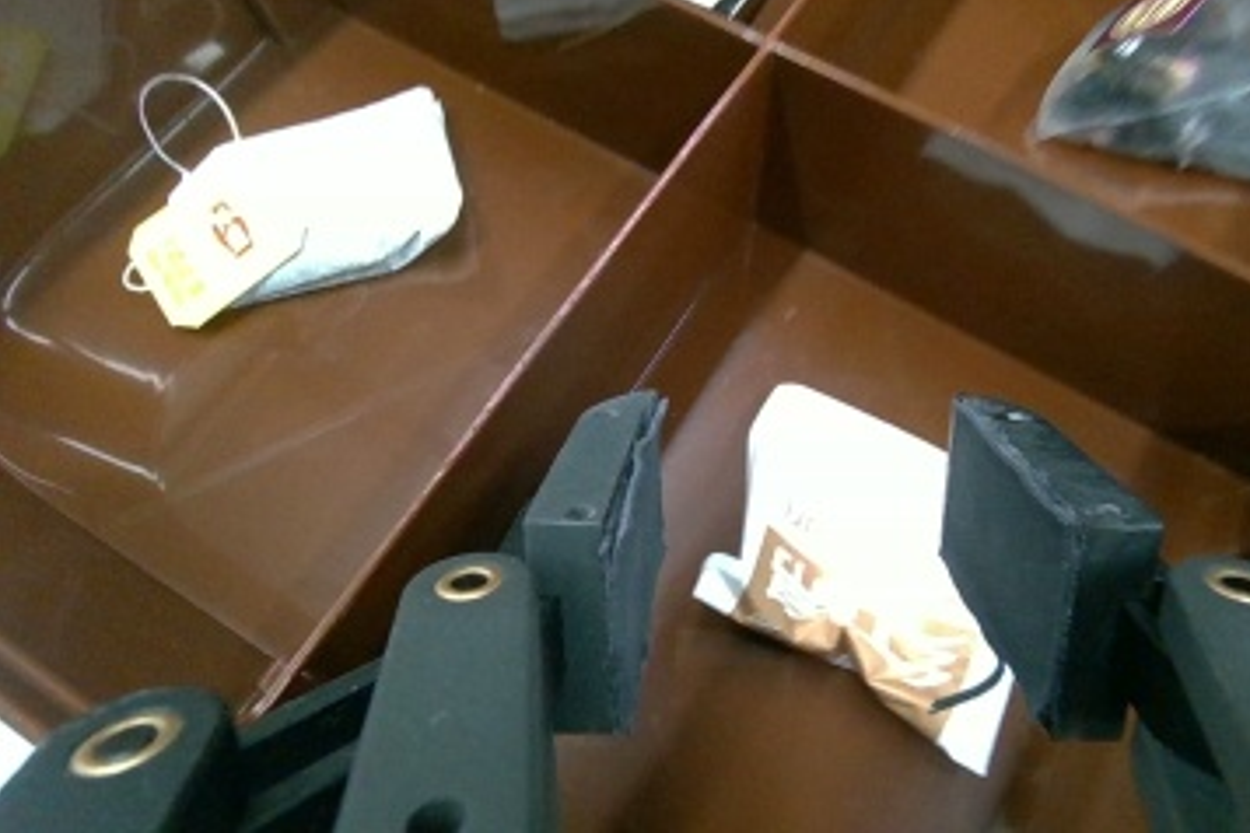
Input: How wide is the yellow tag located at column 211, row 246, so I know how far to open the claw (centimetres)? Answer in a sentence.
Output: Edge to edge, the yellow tag located at column 211, row 246 spans 2.6 cm.
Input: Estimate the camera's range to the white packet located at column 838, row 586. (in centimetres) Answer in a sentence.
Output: Relative to the camera, the white packet located at column 838, row 586 sits at a depth of 13.1 cm.
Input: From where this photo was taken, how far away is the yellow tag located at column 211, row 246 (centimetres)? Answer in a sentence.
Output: The depth of the yellow tag located at column 211, row 246 is 15.2 cm.
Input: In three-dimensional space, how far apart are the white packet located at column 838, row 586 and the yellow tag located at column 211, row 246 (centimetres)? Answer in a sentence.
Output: The Euclidean distance from the white packet located at column 838, row 586 to the yellow tag located at column 211, row 246 measures 14.0 cm.
